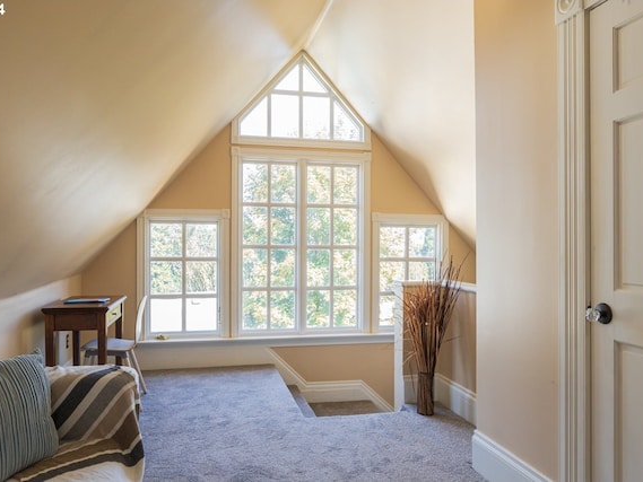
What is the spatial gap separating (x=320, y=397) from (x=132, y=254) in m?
2.34

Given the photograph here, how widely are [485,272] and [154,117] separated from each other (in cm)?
193

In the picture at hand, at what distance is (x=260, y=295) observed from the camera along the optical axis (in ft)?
14.8

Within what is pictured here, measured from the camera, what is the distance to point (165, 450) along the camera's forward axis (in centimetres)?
252

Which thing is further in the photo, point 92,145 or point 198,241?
point 198,241

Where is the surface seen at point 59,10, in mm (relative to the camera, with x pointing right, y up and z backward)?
(-670, 589, -1117)

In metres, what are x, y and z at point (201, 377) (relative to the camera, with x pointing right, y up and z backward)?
(-1.08, -1.23, -3.95)

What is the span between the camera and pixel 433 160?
13.4ft

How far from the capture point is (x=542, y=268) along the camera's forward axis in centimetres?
191

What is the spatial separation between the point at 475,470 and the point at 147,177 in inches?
110

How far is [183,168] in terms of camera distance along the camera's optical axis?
425 centimetres

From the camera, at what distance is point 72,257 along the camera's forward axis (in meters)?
3.23

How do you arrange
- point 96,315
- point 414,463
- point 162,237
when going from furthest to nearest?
point 162,237, point 96,315, point 414,463

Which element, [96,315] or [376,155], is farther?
[376,155]

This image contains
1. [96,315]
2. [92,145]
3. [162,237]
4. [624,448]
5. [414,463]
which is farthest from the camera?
[162,237]

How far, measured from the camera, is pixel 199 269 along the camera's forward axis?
4.38 m

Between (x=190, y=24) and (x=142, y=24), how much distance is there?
387 mm

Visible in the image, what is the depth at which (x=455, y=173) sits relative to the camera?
155 inches

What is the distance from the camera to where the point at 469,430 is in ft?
9.32

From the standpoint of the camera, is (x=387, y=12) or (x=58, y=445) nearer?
(x=58, y=445)

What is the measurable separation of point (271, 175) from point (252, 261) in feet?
2.97

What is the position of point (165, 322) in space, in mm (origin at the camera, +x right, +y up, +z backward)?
(-1535, -801, -4318)

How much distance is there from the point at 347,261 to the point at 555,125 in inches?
119
